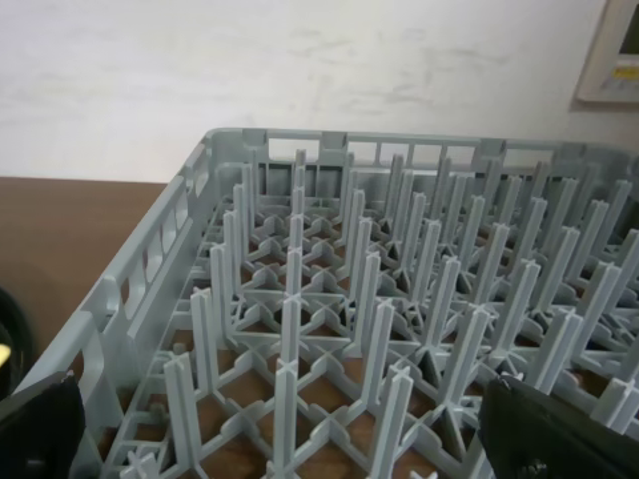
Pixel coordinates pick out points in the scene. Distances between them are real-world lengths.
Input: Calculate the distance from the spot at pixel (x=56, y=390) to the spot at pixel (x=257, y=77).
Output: 52.4 cm
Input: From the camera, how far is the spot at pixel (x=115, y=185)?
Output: 52.8 cm
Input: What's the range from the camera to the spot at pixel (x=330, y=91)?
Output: 56.0 cm
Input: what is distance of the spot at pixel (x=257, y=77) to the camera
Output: 54.7 cm
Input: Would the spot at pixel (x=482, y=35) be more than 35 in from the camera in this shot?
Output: No
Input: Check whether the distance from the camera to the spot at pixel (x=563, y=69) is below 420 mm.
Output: No
